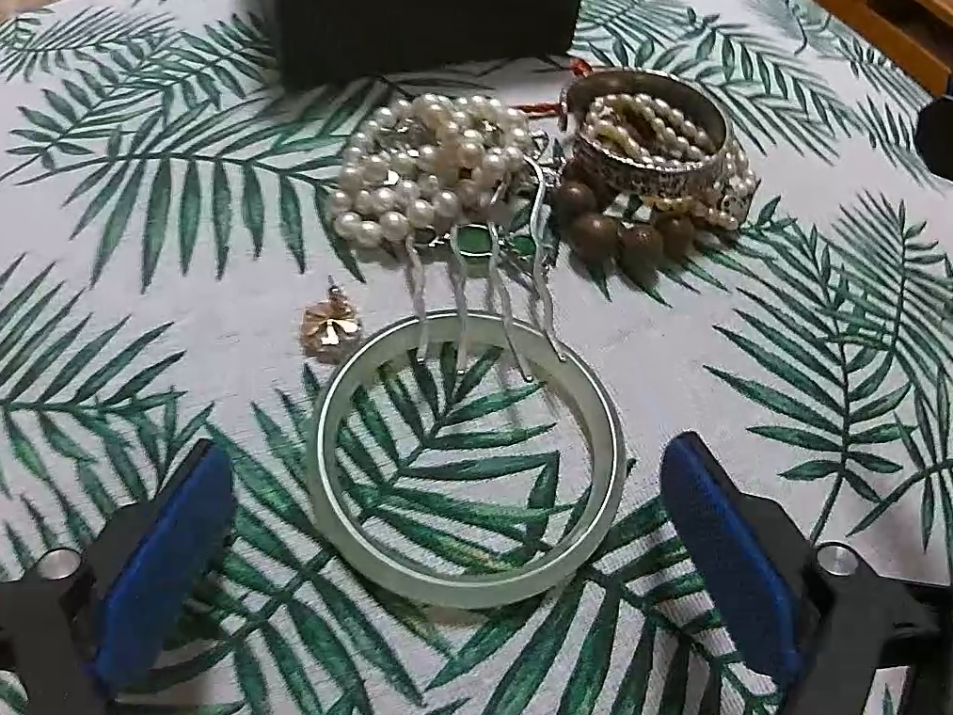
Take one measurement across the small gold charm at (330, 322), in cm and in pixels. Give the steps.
True span ≈ 1.6 cm
Opposite edges: (304, 346), (351, 304)
Span in pixels = √((351 - 304)² + (346 - 304)²) = 63 px
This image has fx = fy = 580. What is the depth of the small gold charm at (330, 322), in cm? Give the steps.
Depth = focal length · true span / span in pixels = 580 · 1.6 / 63 = 14.7 cm
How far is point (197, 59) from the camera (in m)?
0.23
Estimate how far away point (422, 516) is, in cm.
11.9
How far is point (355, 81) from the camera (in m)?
0.22
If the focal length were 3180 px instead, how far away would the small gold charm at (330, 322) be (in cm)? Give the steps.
Depth = focal length · true span / span in pixels = 3180 · 1.6 / 63 = 80.8 cm
